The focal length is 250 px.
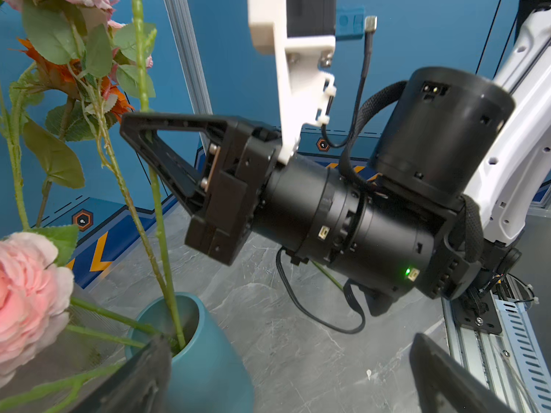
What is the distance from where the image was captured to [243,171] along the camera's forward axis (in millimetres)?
118

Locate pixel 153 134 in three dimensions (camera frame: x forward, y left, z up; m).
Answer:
(0.172, 0.082, 0.045)

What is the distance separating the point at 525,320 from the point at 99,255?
88.9cm

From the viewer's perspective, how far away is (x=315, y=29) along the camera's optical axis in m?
0.124

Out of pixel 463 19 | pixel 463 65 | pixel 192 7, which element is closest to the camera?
pixel 463 19

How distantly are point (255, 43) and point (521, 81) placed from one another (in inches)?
8.92

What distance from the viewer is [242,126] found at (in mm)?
124

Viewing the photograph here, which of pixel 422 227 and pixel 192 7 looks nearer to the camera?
pixel 422 227

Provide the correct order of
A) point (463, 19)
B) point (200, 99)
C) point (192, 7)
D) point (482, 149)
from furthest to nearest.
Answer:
point (200, 99) > point (192, 7) > point (463, 19) > point (482, 149)

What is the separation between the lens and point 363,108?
6.34 inches

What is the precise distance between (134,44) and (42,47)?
0.295ft

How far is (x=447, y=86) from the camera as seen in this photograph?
0.389 feet

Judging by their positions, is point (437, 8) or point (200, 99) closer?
point (437, 8)

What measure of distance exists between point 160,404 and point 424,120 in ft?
0.534

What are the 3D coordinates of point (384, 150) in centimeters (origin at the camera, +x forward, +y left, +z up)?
(14.1, -6.4, 3.1)

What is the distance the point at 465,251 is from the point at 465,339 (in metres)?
0.349

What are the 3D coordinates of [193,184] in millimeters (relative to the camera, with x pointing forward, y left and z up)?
(171, 55, 14)

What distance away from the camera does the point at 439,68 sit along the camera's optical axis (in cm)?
12.1

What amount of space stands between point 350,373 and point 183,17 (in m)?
0.882

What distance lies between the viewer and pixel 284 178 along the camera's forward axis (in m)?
0.143

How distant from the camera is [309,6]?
0.122m

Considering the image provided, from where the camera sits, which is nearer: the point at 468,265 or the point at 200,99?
the point at 468,265

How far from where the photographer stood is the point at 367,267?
0.145 m
